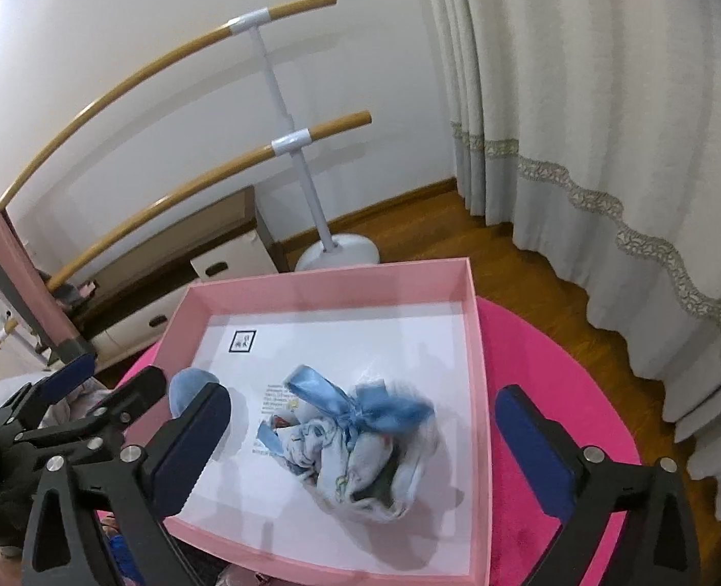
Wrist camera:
Prompt: the depth at pixel (238, 351)? Answer in millimetres. No need to be exact.
Response: Estimated at 288 mm.

Prompt: How far is pixel (499, 195) from where the picture was taken? Answer in millimetres. No need to be exact.
Response: It's 1234 mm away.

Prompt: Say which is nearer to the lens: pixel (611, 442) or pixel (297, 257).
Response: Pixel (611, 442) sits closer.

